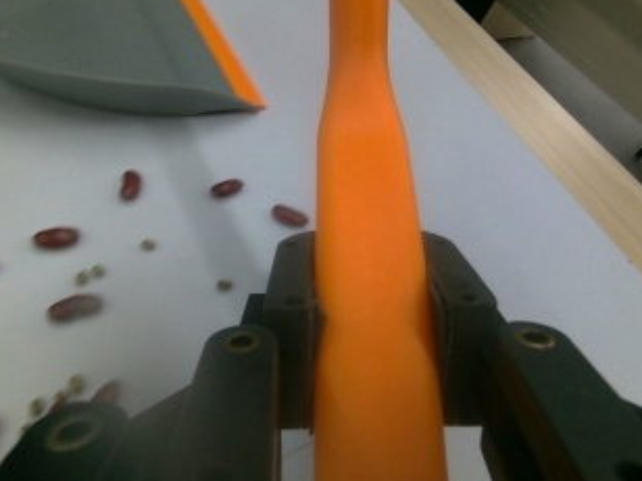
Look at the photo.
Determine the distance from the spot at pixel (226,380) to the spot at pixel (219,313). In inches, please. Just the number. 4.7
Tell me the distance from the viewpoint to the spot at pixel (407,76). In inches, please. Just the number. 11.9
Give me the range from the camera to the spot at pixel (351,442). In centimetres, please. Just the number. 7.0
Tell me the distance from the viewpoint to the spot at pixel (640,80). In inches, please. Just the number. 45.0
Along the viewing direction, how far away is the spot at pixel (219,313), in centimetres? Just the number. 17.7
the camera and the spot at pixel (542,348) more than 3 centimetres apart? yes
